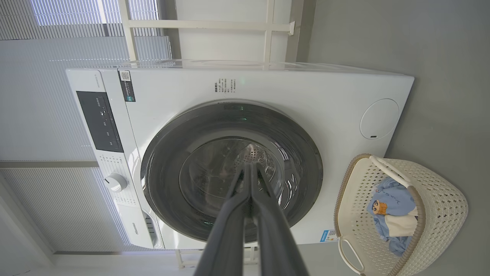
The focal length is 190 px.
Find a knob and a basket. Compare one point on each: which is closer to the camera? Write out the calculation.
Knob: pixel (115, 182), depth ≈ 49.2 cm
Basket: pixel (441, 203), depth ≈ 31.9 cm
Comparison: 31.9 < 49.2
Closer: basket
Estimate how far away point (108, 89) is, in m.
0.397
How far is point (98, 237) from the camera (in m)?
1.827
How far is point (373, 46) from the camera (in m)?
0.574
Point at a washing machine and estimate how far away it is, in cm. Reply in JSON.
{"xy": [186, 118], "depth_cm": 38.6}
